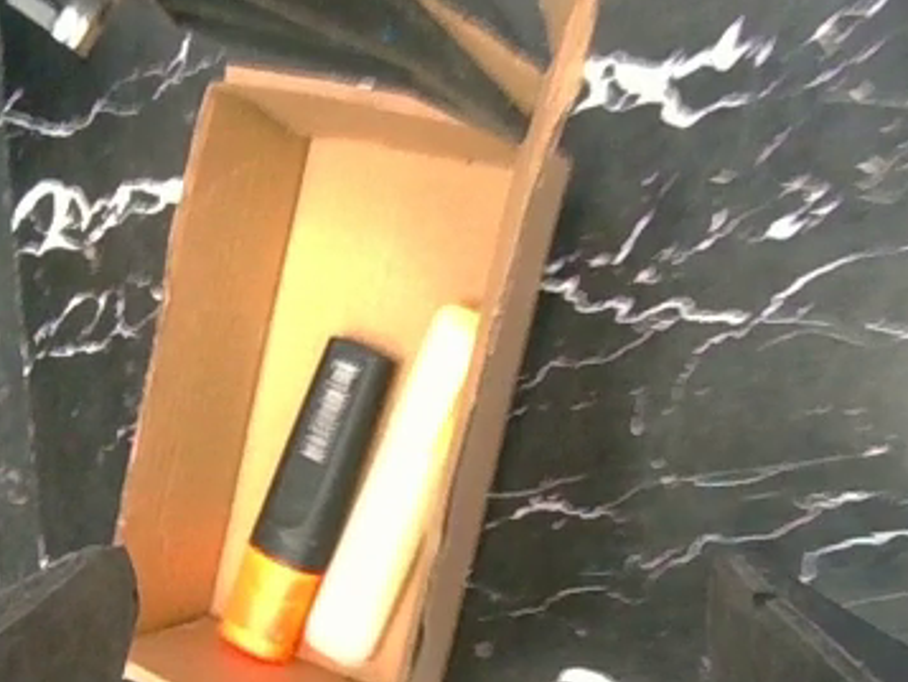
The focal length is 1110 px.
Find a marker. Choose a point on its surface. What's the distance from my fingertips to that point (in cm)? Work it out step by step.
Where the fingertips would meet: at (411, 574), depth: about 14.9 cm
Marker: at (337, 421), depth: about 34.5 cm
Ahead = object depth - fingertip depth = 34.5 - 14.9 = 19.6 cm
Right of the fingertips: about -3.4 cm
Down from the fingertips: about -2.5 cm
Distance = sqrt(ahead^2 + right^2 + down^2) = sqrt(19.6^2 + (-3.4)^2 + (-2.5)^2) = 20.0 cm
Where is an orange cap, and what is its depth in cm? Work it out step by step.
Pixel: (275, 591)
Opposite edges: (250, 655), (284, 565)
Apparent size = sqrt((284 - 250)^2 + (655 - 565)^2) = 96 px
Actual size: about 3.2 cm
Distance = focal length * actual size / apparent size = 1110 * 3.2 / 96 = 37.0 cm
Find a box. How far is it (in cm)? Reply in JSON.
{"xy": [367, 215], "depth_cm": 35.8}
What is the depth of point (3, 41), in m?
0.434
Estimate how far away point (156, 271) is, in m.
0.401
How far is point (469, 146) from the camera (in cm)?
33.1
